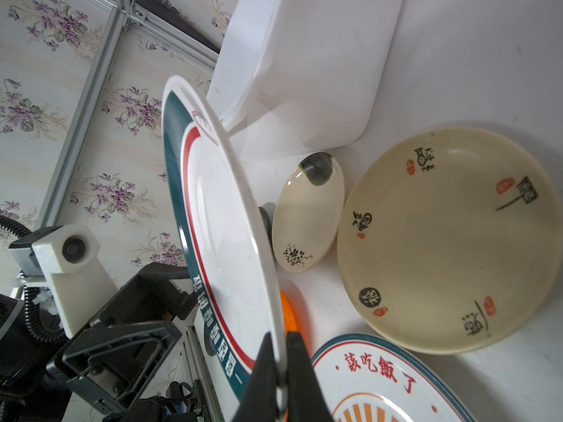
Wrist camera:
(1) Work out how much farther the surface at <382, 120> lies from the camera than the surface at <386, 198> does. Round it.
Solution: 3 centimeters.
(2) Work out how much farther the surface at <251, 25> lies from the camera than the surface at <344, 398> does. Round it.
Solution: 31 centimeters.
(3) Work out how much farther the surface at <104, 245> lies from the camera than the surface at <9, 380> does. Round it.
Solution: 41 centimeters.
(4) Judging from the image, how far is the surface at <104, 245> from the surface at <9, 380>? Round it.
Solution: 48 centimeters.
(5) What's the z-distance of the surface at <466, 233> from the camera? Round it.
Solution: 16 centimeters.
